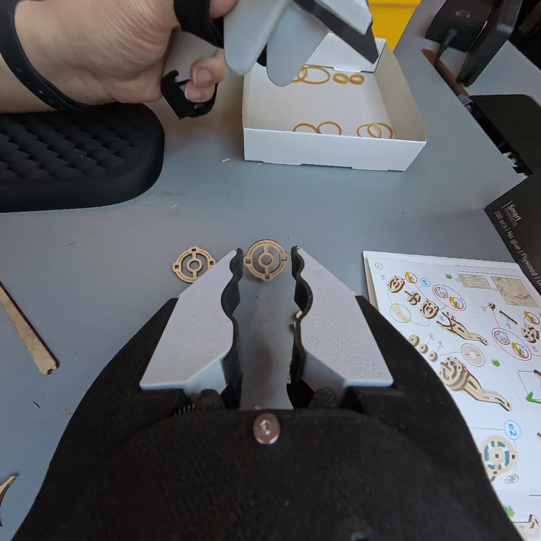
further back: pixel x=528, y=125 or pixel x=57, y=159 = Pixel x=528, y=125
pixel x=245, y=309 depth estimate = 167 mm
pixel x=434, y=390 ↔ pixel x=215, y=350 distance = 63 mm
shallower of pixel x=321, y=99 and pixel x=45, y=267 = Pixel x=45, y=267
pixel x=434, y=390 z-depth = 61 mm
